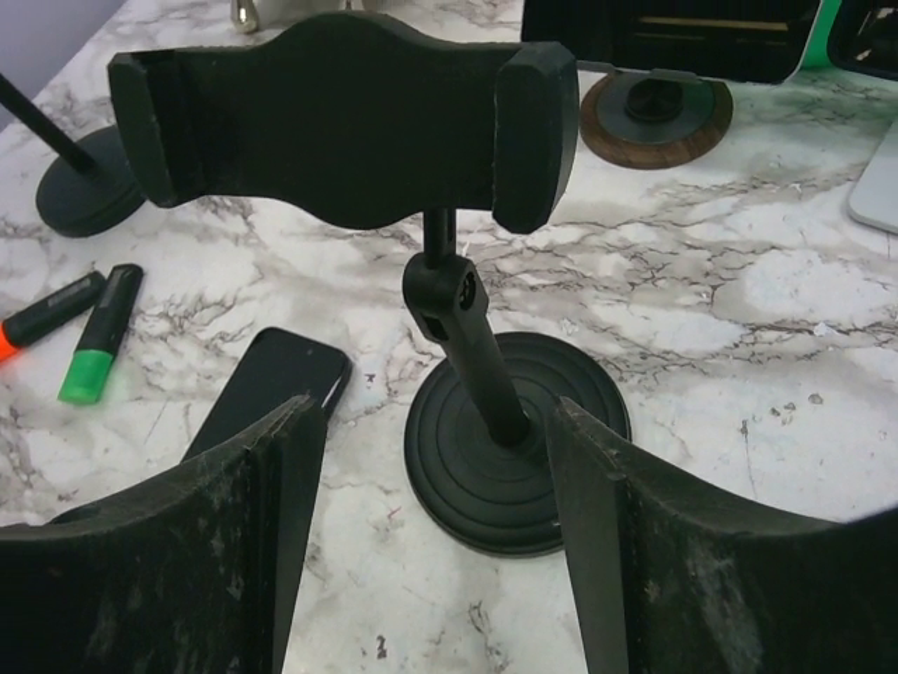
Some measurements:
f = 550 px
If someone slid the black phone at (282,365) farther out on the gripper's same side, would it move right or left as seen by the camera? left
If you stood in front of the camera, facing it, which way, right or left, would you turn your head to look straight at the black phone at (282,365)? right
